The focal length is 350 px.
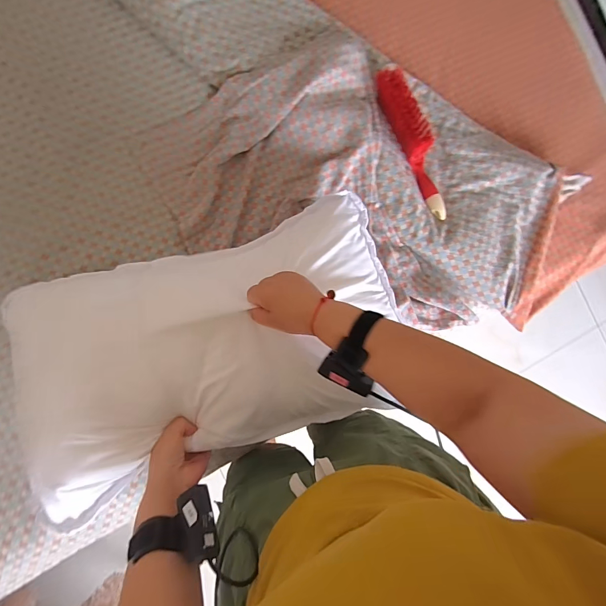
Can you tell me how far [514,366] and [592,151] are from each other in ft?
2.72

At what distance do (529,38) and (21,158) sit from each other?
1109 mm

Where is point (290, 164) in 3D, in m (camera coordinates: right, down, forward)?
(-0.027, -0.288, 0.727)

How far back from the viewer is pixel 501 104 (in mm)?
782

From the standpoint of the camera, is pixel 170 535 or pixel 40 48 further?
pixel 40 48

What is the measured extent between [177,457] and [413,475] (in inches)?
11.67

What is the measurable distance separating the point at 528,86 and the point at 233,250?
769mm

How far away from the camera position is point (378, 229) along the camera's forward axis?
73.6cm

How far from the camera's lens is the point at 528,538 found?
174 millimetres

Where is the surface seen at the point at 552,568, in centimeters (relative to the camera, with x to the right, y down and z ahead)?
(11.1, 11.8, 15.6)

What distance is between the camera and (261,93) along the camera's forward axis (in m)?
0.67

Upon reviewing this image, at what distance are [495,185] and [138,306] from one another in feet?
2.36

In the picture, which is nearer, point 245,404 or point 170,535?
point 170,535

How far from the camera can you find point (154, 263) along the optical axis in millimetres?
584

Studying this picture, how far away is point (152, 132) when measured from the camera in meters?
0.70

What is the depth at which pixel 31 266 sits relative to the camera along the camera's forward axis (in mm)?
642

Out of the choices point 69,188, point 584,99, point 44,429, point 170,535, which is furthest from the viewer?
point 584,99

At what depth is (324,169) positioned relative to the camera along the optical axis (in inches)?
27.99

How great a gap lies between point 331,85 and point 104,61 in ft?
1.49

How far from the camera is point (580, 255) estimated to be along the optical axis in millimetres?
790

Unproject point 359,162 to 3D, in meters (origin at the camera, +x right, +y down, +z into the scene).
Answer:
(0.112, -0.280, 0.696)

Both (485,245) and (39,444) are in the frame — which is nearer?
(39,444)

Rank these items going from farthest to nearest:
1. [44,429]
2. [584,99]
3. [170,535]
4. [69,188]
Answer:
1. [584,99]
2. [69,188]
3. [44,429]
4. [170,535]
